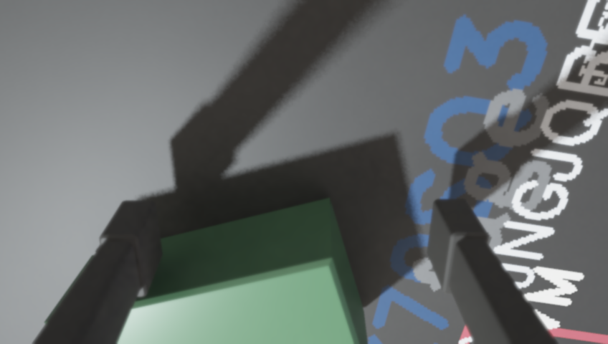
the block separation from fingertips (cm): 1.8
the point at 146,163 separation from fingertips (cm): 3.9
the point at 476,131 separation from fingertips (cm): 4.6
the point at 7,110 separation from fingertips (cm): 7.1
